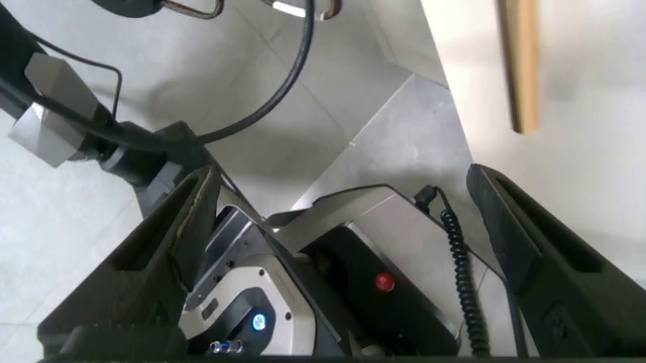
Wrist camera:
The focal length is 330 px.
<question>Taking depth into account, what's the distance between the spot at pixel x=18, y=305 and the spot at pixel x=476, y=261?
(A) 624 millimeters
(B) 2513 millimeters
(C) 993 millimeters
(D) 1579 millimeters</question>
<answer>(C)</answer>
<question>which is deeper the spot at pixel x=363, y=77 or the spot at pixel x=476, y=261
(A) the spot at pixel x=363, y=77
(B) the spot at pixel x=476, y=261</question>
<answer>(A)</answer>
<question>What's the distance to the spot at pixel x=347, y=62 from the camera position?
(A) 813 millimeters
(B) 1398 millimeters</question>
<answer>(A)</answer>
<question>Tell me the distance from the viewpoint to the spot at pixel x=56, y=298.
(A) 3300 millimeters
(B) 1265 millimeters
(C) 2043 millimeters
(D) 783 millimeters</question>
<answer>(D)</answer>
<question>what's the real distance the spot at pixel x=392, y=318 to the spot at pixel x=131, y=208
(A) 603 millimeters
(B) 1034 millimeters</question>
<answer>(A)</answer>
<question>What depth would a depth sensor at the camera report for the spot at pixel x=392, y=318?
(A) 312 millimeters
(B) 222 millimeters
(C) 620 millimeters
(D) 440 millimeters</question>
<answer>(C)</answer>
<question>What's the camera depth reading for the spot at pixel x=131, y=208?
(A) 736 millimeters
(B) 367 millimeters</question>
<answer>(A)</answer>
